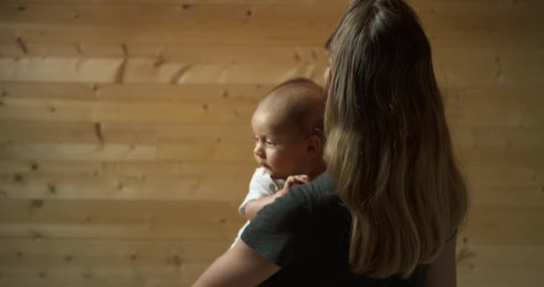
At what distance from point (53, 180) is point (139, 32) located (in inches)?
28.7

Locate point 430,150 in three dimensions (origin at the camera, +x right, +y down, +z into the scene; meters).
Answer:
(0.26, 0.01, 0.96)

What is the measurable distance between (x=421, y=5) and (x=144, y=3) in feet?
3.75

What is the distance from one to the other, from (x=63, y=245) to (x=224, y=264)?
5.63 ft

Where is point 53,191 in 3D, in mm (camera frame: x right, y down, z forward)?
(-936, 205, 2471)

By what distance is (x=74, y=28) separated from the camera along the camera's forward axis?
2.39m

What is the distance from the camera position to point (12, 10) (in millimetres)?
2383

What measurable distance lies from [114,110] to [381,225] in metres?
1.72

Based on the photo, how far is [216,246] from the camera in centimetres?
248

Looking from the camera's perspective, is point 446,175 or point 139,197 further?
point 139,197

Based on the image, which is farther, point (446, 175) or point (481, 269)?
point (481, 269)

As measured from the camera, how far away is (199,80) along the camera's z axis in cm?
240

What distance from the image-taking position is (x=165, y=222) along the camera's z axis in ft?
8.11

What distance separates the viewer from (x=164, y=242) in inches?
97.6

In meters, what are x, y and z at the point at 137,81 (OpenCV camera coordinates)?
(-0.56, -0.26, 2.41)

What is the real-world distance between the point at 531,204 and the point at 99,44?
1.95m

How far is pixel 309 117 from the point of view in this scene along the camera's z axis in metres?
1.33

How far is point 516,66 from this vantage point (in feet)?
7.97

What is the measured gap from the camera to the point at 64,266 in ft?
8.24

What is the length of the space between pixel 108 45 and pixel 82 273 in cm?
99
